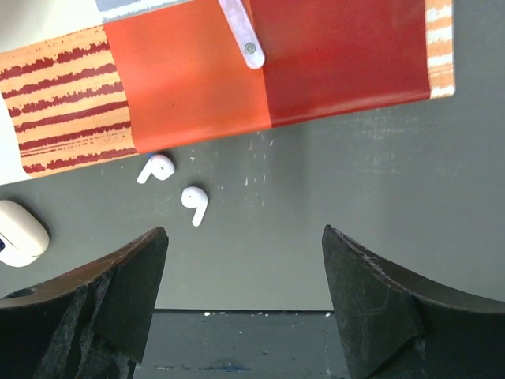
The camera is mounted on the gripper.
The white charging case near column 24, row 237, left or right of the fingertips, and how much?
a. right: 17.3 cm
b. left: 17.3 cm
b.
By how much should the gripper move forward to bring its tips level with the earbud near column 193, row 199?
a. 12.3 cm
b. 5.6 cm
b.
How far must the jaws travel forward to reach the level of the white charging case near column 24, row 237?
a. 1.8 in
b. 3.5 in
a.
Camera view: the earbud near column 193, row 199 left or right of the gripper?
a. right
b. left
b.
